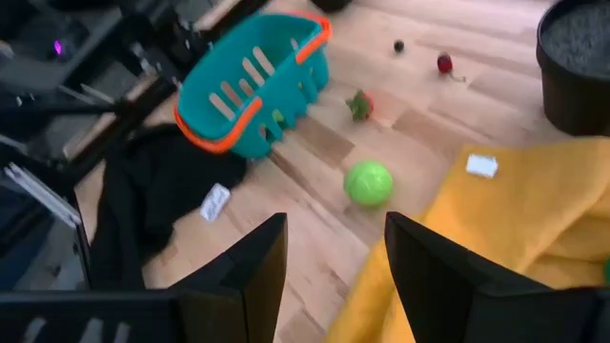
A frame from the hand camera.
Question: The spot at pixel (401, 251) or the spot at pixel (184, 131), which one's closer?
Answer: the spot at pixel (401, 251)

Question: Give me the depth of the spot at pixel (461, 146).
Answer: 34.3 centimetres

Question: distance from camera to the spot at pixel (412, 185)?
Answer: 34.3 centimetres

